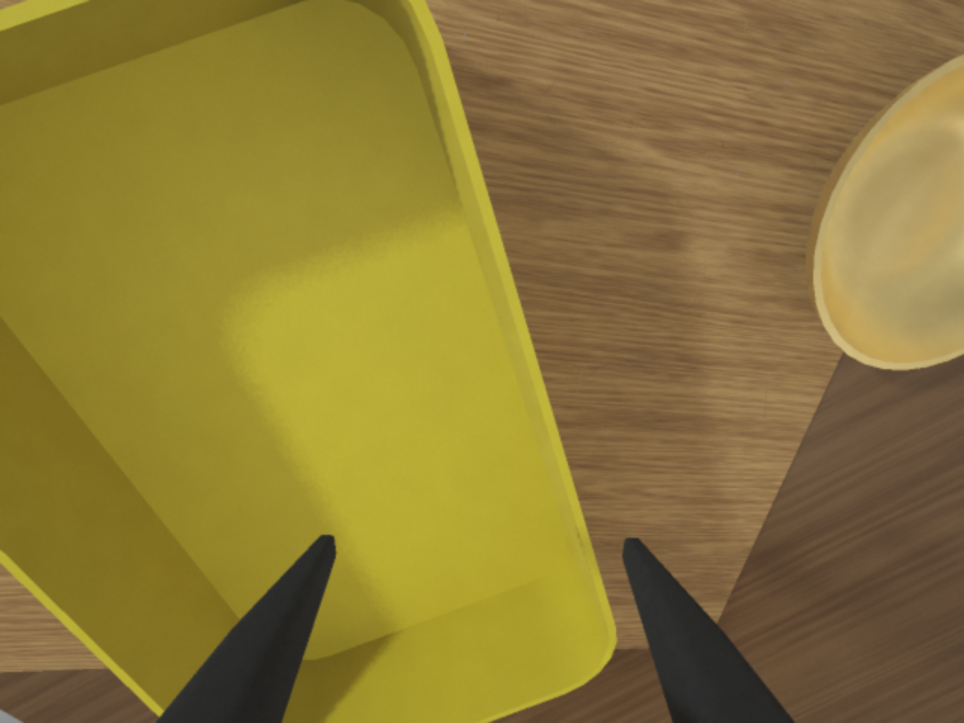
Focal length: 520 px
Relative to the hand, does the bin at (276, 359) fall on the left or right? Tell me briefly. left
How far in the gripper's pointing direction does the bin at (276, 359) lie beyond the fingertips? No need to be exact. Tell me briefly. 9 cm along the approach axis.
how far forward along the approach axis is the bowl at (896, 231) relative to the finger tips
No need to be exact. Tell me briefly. 13 cm or so.
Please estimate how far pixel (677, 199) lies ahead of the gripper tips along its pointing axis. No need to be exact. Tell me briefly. Something like 12 cm.
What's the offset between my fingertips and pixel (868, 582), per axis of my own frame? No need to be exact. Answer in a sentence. It's 24 cm to the right, 17 cm down and 15 cm forward.
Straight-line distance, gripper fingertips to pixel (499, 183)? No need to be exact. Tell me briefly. 13 cm.
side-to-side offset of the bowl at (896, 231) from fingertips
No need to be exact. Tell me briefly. Probably 17 cm to the right.
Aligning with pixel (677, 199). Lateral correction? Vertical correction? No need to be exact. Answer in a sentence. Move the gripper 7 cm to the right and 6 cm up.
